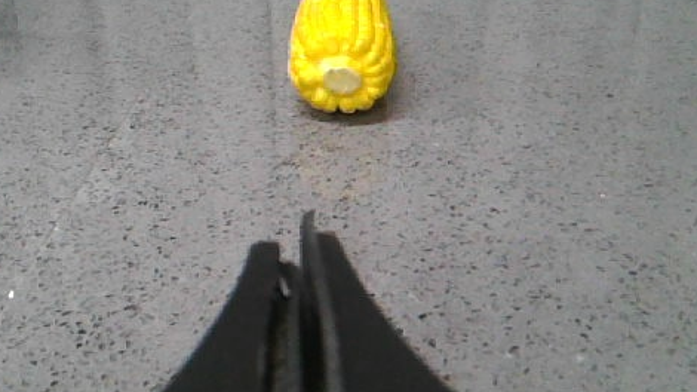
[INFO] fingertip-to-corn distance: 22.6 centimeters
